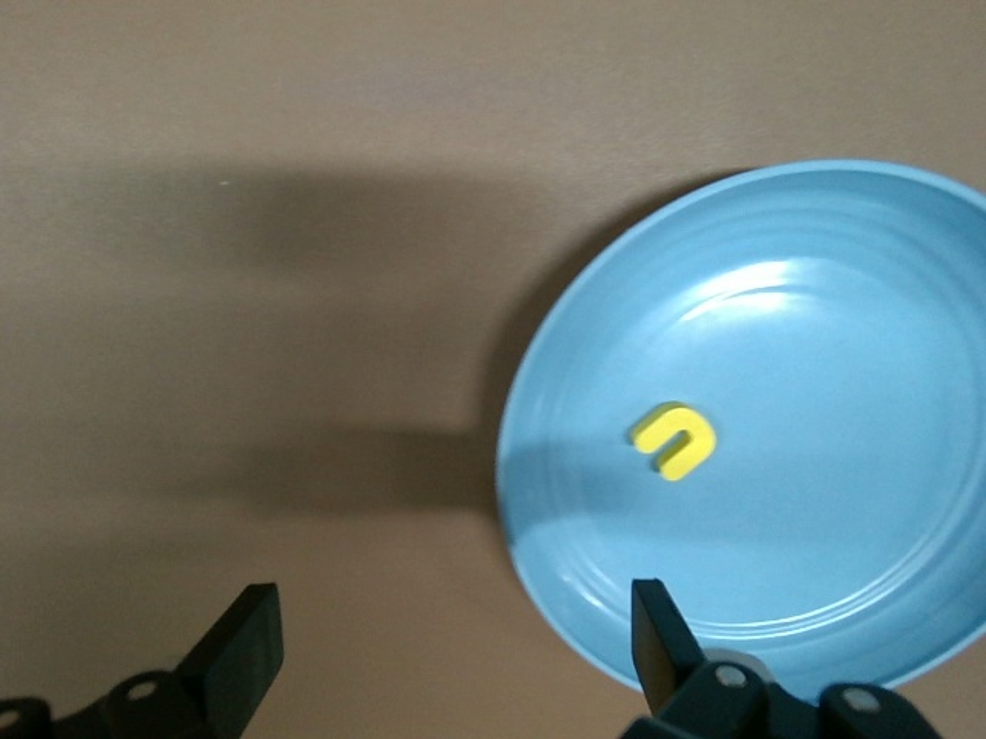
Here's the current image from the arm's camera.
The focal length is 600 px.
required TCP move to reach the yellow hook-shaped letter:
right 7cm; up 4cm; forward 4cm
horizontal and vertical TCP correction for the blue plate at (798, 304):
right 11cm; up 8cm
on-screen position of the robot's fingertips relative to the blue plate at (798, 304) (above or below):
below
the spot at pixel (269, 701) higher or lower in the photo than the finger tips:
lower
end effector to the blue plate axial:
4cm
